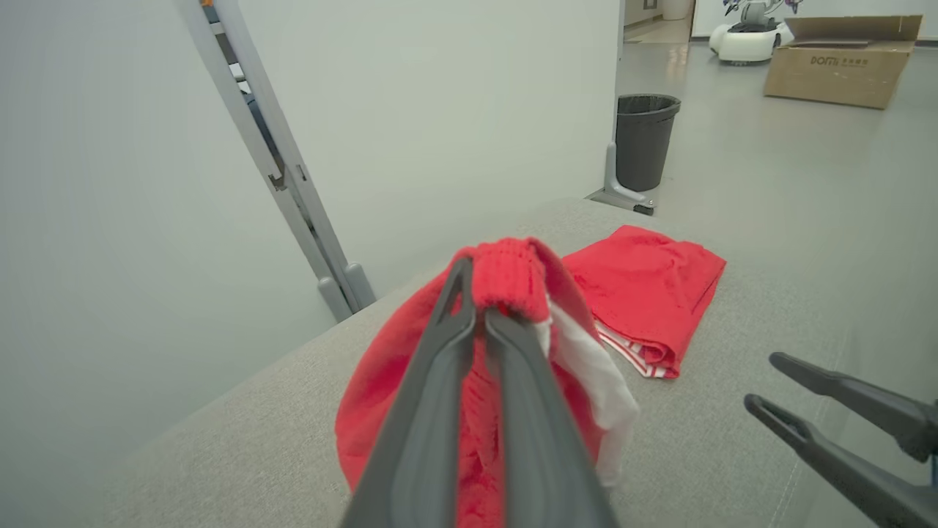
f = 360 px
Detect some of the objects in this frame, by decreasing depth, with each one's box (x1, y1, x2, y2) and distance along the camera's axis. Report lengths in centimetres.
white robot base: [709, 23, 794, 64], 245.1 cm
black trash can: [616, 94, 681, 192], 123.6 cm
folded red cloth: [563, 226, 725, 378], 43.7 cm

